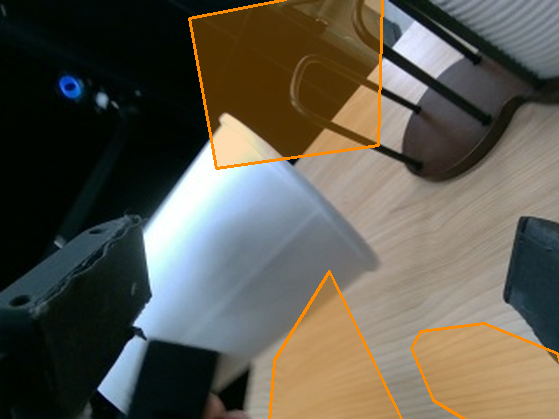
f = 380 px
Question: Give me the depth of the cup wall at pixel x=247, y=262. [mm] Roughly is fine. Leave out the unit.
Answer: 120

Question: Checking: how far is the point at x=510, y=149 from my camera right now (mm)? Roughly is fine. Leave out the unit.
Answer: 240

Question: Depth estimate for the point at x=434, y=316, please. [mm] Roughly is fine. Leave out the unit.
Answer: 249

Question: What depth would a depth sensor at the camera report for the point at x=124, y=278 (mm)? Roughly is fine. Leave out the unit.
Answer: 83

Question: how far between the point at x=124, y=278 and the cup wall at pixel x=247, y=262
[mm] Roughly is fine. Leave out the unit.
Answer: 43

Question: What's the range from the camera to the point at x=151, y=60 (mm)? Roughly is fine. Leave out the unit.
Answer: 1334

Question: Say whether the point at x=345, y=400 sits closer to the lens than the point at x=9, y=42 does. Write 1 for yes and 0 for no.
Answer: 1

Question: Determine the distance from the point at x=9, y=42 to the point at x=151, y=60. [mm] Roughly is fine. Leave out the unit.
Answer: 434

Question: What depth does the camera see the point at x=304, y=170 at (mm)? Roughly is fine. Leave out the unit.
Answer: 606

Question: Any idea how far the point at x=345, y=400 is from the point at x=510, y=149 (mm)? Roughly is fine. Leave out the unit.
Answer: 225

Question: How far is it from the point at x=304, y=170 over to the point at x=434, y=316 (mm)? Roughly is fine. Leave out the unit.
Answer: 387

